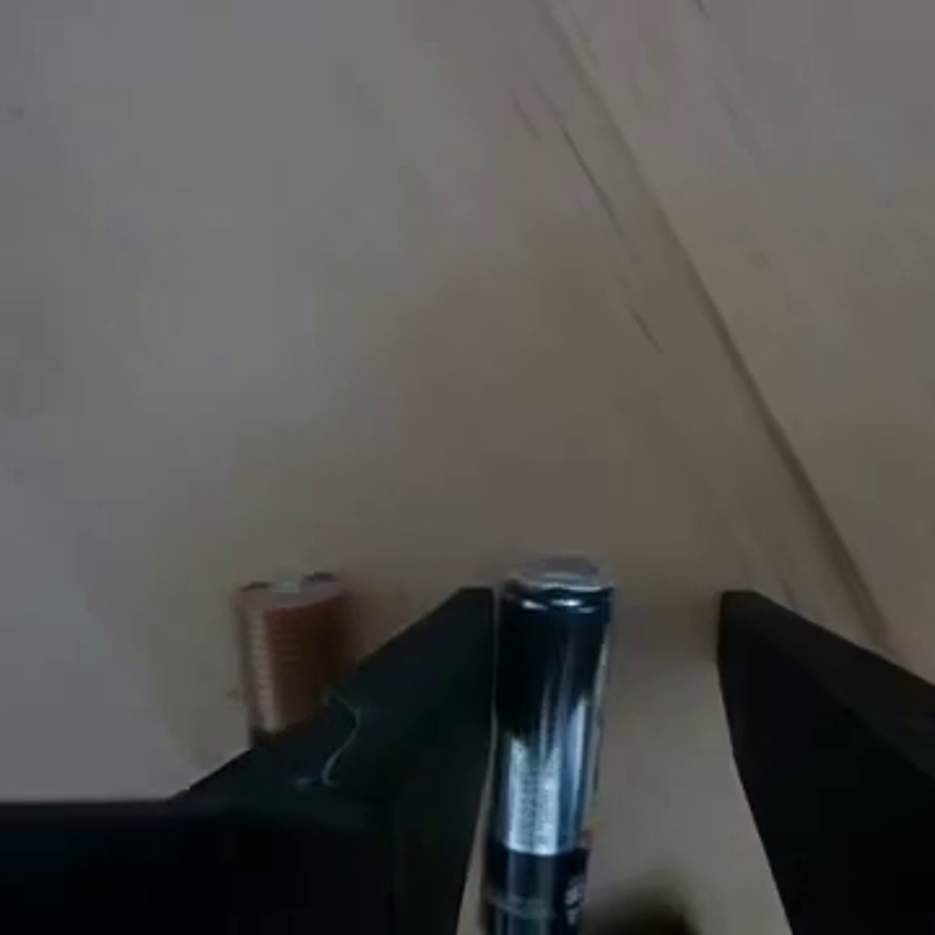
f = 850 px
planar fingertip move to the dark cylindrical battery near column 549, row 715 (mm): 8 left, 4 down
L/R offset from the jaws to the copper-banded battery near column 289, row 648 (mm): 41 left
